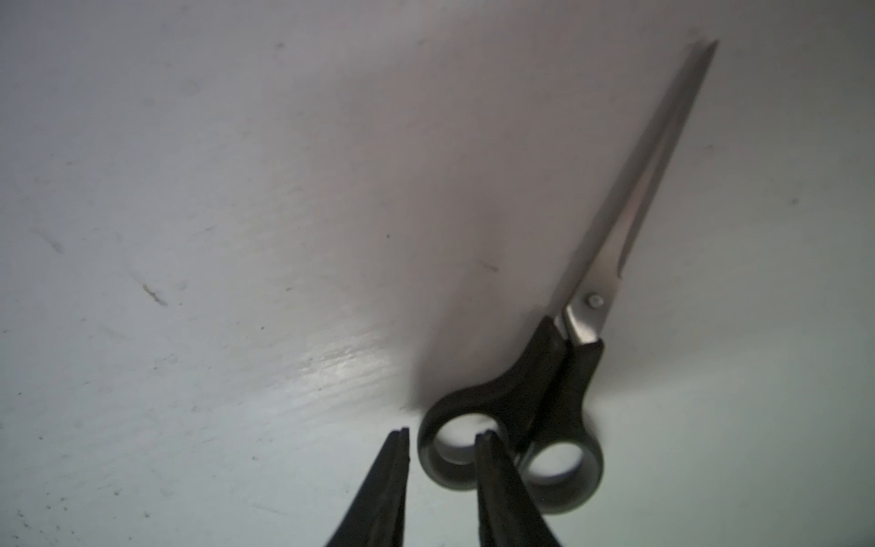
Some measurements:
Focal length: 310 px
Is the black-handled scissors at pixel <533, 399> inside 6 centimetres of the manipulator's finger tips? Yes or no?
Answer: Yes.
